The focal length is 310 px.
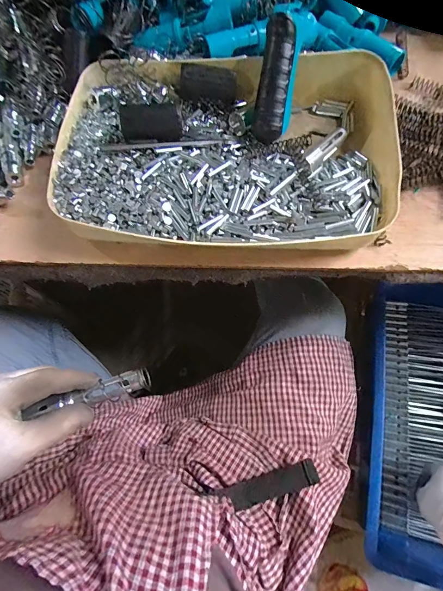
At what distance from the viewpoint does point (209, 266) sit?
31.6 cm

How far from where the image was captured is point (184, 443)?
38.1 cm

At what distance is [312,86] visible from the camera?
36.6cm

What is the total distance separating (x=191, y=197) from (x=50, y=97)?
0.235 metres

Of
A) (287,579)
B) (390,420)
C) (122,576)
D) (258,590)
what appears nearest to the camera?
(122,576)

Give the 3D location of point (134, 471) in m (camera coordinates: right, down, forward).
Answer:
(-0.081, 0.164, 0.289)

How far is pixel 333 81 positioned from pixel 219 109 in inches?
5.30

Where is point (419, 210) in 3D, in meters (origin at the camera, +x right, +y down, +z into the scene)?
(0.208, -0.089, 0.326)

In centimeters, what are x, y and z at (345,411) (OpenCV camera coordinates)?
(17.0, 15.8, 42.6)

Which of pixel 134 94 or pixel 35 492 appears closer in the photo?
pixel 35 492

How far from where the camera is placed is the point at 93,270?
33.1cm

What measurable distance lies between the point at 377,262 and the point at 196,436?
293 millimetres

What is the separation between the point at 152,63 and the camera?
1.122ft

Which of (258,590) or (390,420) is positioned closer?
(258,590)

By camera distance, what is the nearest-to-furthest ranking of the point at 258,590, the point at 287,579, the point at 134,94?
the point at 258,590 < the point at 287,579 < the point at 134,94

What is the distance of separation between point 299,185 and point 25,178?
311mm

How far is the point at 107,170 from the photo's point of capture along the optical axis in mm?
312

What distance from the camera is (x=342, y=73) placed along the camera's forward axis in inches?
13.60

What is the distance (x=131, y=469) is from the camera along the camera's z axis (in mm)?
291

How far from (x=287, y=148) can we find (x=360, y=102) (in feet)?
0.342

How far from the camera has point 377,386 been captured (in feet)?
1.455

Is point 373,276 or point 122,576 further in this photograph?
point 373,276

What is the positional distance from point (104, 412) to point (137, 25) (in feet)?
1.580
